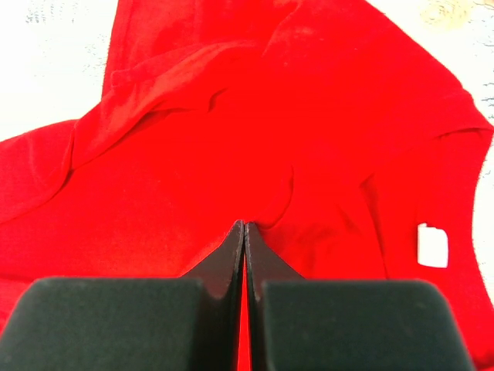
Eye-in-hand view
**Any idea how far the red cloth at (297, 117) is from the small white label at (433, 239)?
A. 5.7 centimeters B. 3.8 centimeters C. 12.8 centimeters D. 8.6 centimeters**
C.

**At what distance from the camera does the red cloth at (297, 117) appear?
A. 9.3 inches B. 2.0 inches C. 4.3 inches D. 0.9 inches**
A.

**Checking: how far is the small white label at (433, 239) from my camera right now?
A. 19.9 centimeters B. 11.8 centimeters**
A.

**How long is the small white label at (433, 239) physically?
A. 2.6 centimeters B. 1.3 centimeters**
A.

